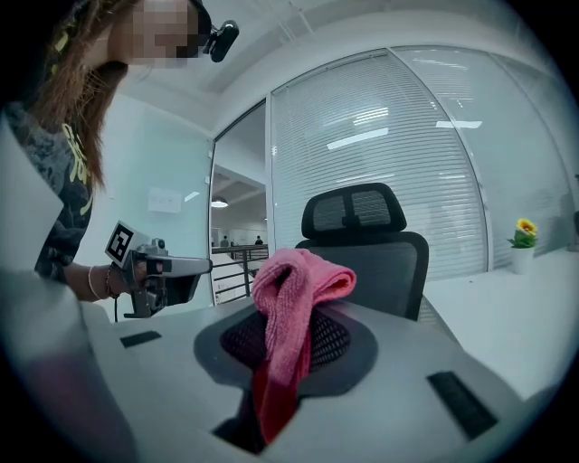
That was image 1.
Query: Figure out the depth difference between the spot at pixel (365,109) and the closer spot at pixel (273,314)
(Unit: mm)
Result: Roughly 485 millimetres farther from the camera.
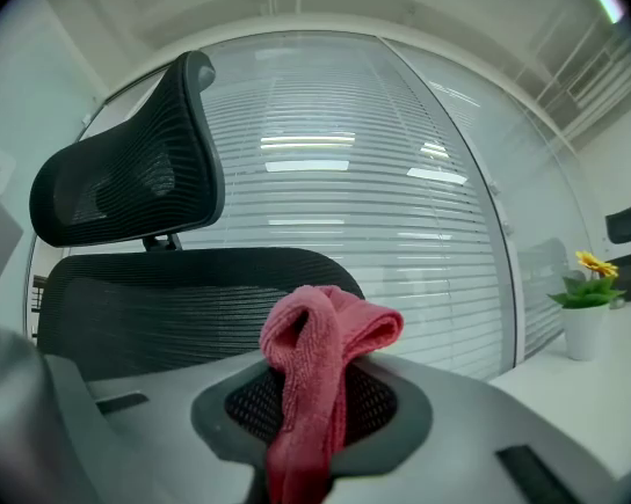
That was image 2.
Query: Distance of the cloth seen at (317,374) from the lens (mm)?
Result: I'd say 70 millimetres.
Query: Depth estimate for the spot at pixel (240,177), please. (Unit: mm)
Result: It's about 293 millimetres away.
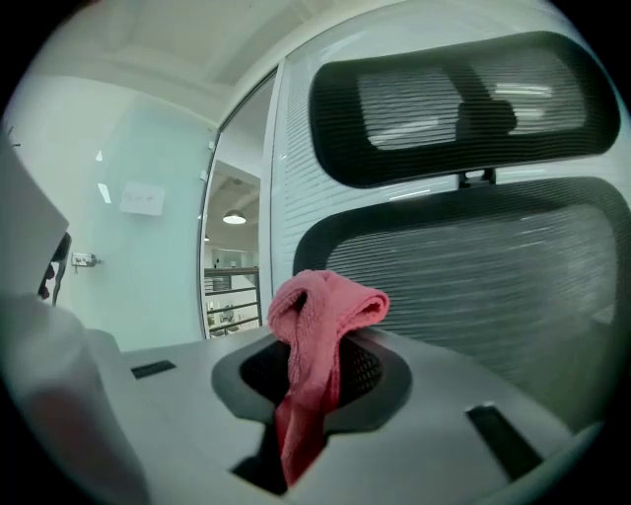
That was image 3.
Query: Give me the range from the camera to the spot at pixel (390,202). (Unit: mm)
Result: It's about 172 millimetres away.
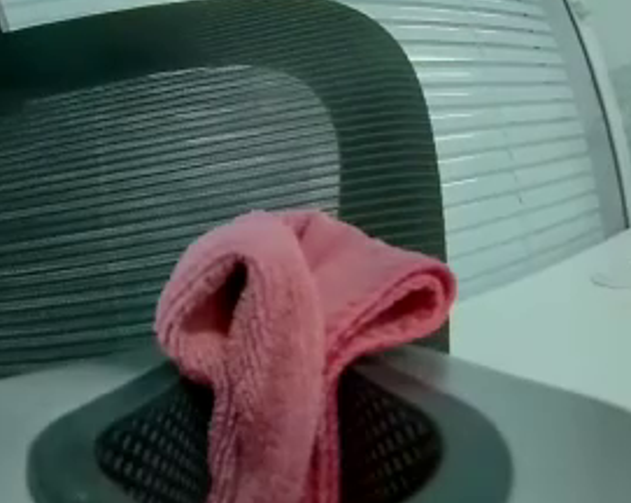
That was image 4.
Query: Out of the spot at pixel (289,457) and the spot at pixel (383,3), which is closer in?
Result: The spot at pixel (289,457) is in front.
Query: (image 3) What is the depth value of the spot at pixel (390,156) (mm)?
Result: About 115 millimetres from the camera.
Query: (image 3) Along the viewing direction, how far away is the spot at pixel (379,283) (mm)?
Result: Somewhere near 164 millimetres.
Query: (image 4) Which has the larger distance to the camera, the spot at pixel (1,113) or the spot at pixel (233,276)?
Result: The farther one is the spot at pixel (1,113).
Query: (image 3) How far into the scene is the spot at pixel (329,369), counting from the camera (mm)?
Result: It's about 68 millimetres away.
